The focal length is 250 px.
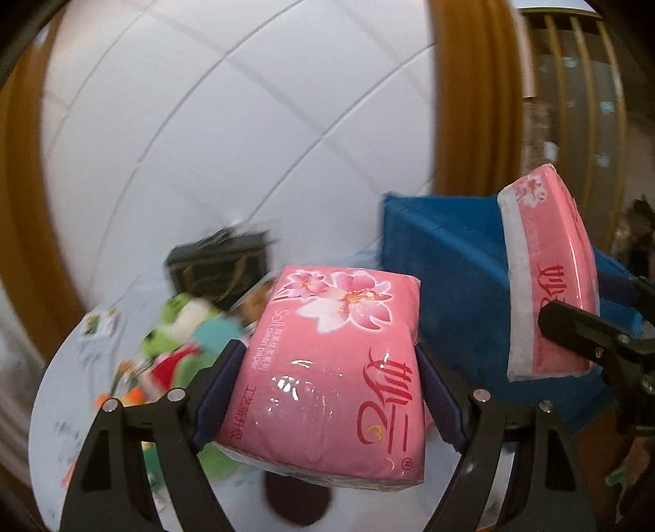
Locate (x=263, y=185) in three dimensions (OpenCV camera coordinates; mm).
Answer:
(-202, -289, 749)

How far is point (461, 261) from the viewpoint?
0.34 metres

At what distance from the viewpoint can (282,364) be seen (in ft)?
0.34

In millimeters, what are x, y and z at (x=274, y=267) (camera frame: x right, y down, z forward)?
(-188, -31, 896)

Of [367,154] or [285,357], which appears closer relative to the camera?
[285,357]

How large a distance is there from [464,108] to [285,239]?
0.84 meters

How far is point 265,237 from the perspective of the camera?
66.6 cm

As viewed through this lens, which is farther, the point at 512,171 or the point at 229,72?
the point at 512,171

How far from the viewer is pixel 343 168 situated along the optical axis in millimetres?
798

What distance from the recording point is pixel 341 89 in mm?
654

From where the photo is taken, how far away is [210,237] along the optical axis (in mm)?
639

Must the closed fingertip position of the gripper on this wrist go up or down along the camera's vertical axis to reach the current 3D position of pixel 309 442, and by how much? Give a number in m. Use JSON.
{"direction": "down", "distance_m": 0.027}

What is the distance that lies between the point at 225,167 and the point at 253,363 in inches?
29.27

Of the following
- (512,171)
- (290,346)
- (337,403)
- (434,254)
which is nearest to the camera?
(337,403)

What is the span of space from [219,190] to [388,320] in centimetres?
75.2

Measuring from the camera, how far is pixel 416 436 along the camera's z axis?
82mm

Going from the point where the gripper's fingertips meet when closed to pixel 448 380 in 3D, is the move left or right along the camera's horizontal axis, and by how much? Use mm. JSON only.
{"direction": "right", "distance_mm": 48}

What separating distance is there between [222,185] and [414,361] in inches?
30.47

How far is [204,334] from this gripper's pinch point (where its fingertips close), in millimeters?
345

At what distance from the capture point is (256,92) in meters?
0.59

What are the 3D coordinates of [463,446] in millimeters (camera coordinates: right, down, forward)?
(46, 57, 61)

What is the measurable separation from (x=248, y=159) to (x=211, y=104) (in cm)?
22.6

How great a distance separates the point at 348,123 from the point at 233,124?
37.0cm

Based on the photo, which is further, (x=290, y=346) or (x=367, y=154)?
(x=367, y=154)

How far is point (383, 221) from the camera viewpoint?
56.2 cm

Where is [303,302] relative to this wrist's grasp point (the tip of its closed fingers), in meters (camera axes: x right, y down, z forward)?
(-0.013, -0.021, 0.006)

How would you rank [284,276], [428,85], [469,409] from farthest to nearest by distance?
[428,85] → [284,276] → [469,409]
